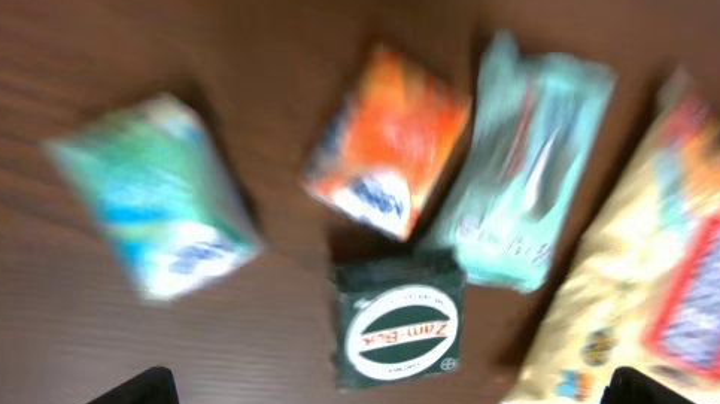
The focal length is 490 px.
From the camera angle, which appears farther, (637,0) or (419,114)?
(637,0)

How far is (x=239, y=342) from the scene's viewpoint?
241 mm

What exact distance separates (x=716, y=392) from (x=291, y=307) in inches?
8.68

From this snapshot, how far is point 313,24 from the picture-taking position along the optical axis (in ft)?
0.796

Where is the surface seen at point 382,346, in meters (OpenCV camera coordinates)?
(0.011, 0.069, 0.229)

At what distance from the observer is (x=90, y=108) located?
0.221 meters

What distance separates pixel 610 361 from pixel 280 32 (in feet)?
0.780

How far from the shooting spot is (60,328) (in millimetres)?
222

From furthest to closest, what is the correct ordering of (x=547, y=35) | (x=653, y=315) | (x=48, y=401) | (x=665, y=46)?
(x=665, y=46) → (x=547, y=35) → (x=653, y=315) → (x=48, y=401)

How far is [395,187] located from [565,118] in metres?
0.091

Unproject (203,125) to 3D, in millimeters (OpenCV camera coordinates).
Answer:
(-73, -35, 232)

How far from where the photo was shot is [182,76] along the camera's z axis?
0.752ft

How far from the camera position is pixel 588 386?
0.791ft

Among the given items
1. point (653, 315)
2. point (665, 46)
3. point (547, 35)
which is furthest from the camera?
point (665, 46)

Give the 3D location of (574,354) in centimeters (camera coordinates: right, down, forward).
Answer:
(11.4, 8.1, 24.8)

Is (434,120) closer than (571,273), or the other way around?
(434,120)

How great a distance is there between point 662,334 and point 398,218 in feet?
0.518

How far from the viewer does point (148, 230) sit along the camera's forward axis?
198 millimetres

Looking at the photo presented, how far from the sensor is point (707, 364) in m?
0.234

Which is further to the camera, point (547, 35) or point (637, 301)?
point (547, 35)

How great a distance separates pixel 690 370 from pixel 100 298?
0.962 ft

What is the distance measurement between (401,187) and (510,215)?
5.6cm

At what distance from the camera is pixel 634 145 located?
0.293 m
